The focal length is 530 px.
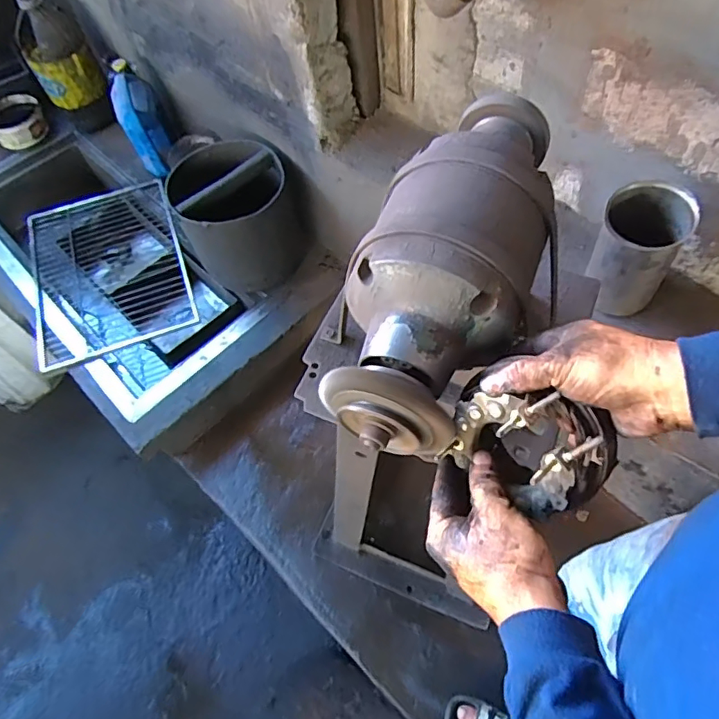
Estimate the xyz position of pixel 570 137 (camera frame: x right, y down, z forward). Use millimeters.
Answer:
(366, -386, 929)

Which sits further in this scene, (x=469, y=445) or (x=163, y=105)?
(x=163, y=105)

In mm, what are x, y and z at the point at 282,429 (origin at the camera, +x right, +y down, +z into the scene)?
(-208, 189, 1455)

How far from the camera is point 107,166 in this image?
1.875 metres

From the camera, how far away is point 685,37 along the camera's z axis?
71.2 centimetres

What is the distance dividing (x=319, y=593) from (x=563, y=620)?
0.983 m

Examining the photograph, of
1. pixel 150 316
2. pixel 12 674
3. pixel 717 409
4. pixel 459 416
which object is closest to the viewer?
pixel 717 409

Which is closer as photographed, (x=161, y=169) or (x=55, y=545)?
(x=161, y=169)

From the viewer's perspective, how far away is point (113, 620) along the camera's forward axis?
1.944 meters

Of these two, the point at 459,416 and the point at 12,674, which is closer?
the point at 459,416

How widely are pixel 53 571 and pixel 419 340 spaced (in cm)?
223.4

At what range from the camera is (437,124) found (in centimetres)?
114.6

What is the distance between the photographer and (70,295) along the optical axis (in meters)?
1.655

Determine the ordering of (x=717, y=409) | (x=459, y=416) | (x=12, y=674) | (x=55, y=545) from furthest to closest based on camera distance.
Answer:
(x=55, y=545) > (x=12, y=674) > (x=459, y=416) > (x=717, y=409)

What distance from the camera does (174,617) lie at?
1.935 metres

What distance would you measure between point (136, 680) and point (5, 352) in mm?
1363

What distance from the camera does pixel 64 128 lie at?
1.948 m

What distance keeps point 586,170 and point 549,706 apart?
90.1 centimetres

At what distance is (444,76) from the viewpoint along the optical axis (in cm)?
103.6

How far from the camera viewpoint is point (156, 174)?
176.1 cm

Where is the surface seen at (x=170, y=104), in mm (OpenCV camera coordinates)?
(-606, -817, 1711)

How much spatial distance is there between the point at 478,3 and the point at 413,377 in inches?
30.97

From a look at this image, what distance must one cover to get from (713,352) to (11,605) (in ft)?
8.043
